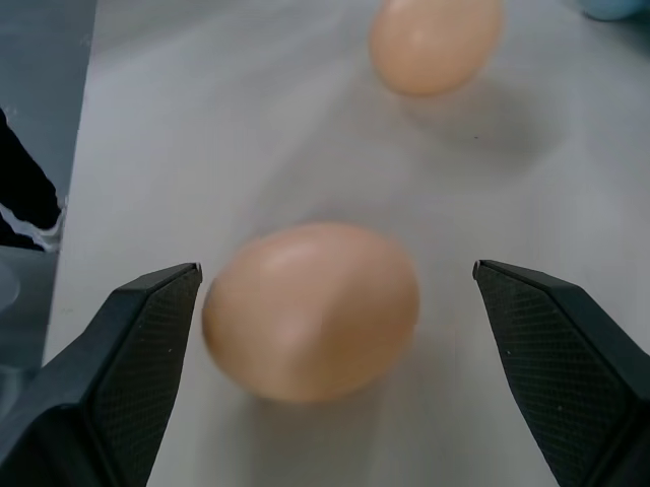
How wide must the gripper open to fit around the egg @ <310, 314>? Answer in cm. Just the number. 5.0
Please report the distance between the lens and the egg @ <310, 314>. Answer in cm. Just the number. 8.4
